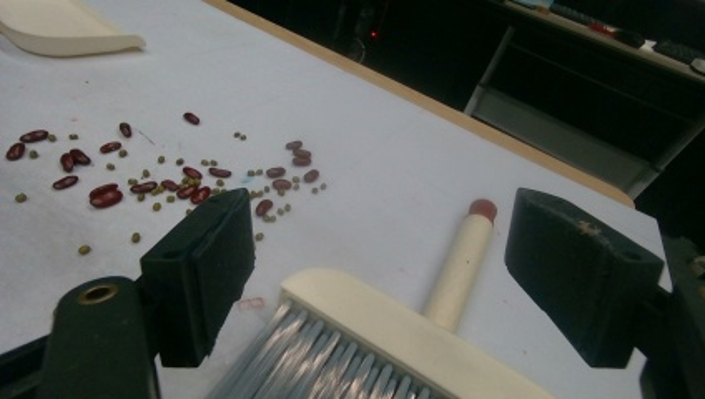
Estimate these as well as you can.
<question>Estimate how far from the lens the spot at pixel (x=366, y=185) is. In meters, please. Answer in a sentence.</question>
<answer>In this image, the depth of the spot at pixel (x=366, y=185) is roughly 0.30 m.</answer>
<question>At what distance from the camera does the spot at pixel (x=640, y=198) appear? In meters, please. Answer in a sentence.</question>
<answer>The distance from the camera to the spot at pixel (x=640, y=198) comes out to 1.44 m.</answer>
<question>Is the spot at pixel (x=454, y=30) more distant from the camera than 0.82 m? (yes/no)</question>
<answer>Yes</answer>
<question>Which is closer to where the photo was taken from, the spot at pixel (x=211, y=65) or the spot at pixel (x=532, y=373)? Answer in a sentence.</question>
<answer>Between the spot at pixel (x=211, y=65) and the spot at pixel (x=532, y=373), the lens is nearest to the spot at pixel (x=532, y=373).</answer>
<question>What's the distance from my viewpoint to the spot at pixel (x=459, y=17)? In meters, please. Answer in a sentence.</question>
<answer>Seen from the camera, the spot at pixel (x=459, y=17) lies at a depth of 1.58 m.</answer>
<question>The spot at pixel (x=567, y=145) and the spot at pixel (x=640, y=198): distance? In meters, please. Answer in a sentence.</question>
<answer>From the spot at pixel (x=567, y=145) to the spot at pixel (x=640, y=198) it is 0.34 m.</answer>
